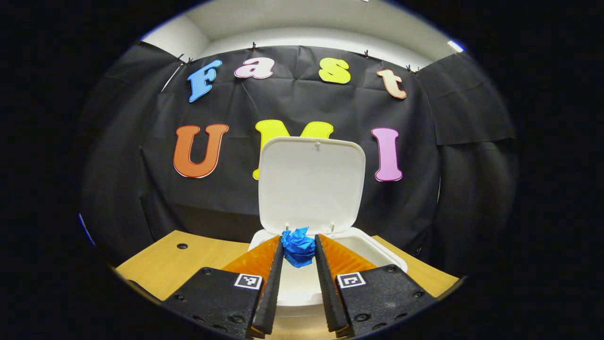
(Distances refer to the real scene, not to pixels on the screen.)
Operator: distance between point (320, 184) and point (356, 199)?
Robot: About 3.1 in.
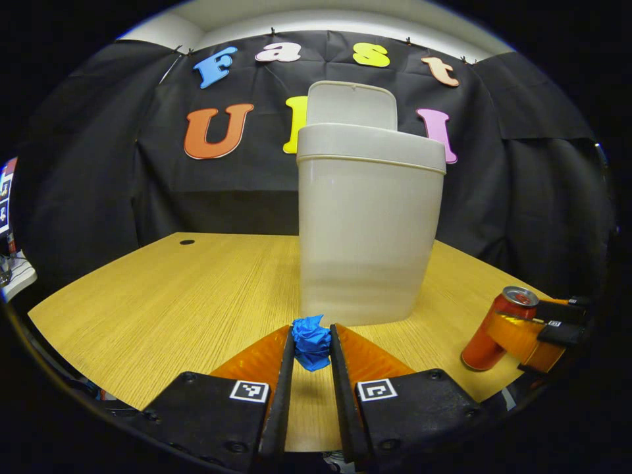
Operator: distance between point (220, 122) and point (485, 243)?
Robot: About 49.2 in.
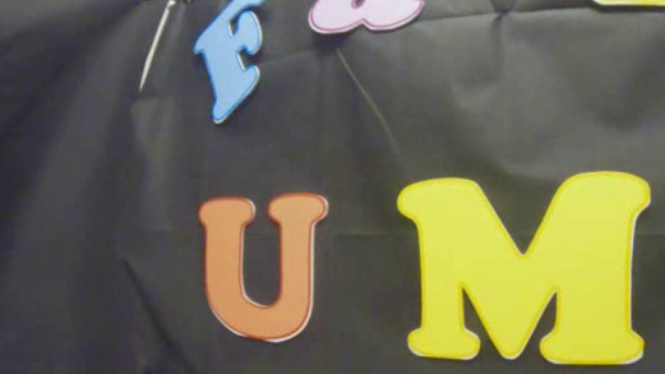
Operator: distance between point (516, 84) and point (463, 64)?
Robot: About 3.7 in.
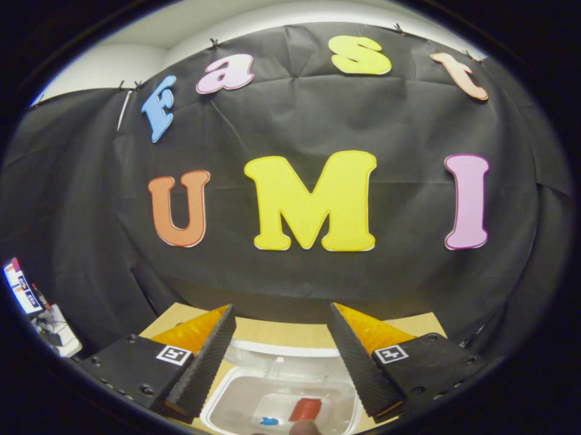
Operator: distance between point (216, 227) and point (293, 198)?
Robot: About 11.0 in.
